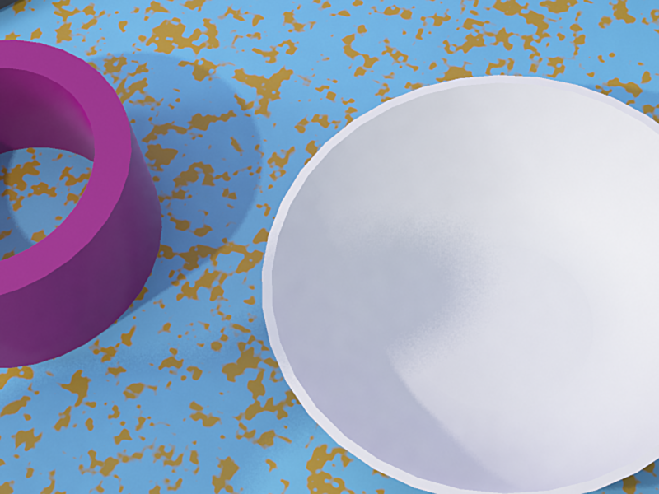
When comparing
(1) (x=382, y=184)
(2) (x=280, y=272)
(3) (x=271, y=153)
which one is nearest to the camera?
(2) (x=280, y=272)

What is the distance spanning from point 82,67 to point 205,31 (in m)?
0.08

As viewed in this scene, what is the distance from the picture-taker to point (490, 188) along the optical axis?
454 mm

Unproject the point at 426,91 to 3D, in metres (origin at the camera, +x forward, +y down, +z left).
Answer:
(0.439, -0.050, -0.031)

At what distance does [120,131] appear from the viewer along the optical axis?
434 millimetres

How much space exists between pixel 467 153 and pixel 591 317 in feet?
0.22

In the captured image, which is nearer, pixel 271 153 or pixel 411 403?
pixel 411 403

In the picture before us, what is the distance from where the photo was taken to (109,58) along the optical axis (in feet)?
1.68

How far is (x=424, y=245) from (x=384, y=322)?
0.03 m

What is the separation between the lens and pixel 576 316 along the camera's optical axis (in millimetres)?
435

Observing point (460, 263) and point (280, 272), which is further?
point (460, 263)

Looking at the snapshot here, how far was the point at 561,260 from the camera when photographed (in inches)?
17.54

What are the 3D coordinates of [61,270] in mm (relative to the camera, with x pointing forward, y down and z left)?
(413, 7, 82)

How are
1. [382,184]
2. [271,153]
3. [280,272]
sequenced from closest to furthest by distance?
[280,272]
[382,184]
[271,153]

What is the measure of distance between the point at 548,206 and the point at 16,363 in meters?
0.18

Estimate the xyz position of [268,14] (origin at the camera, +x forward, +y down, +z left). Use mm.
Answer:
(513, -88, 23)

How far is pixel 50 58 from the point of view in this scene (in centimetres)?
45.1

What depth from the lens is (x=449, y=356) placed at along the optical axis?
433 mm

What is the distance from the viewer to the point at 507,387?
425mm

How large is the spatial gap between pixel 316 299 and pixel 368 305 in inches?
0.82

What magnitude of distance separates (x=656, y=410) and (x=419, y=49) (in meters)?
0.17

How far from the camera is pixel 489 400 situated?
0.42 meters

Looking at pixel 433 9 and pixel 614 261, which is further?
pixel 433 9
